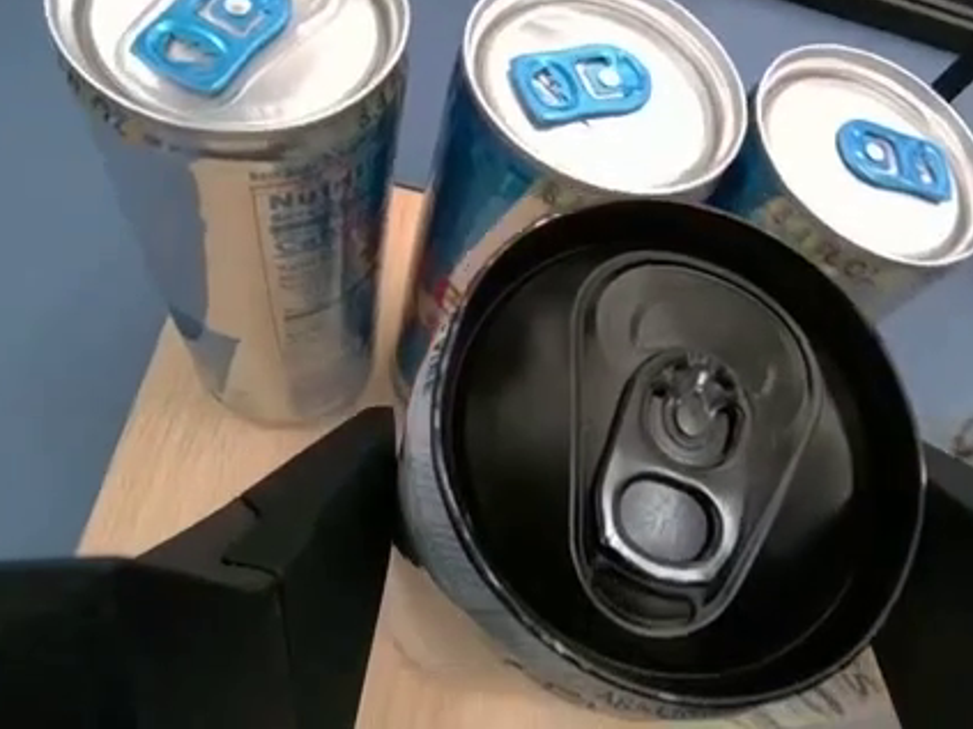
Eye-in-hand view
The black pull-tab lid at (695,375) would fall on which page of a book spread, right or left, if the image is printed mirrored?
Answer:
Left.
Swinging the camera to the left, is the black pull-tab lid lost from view earlier or later than the middle of the current shot?
Answer:
Earlier.
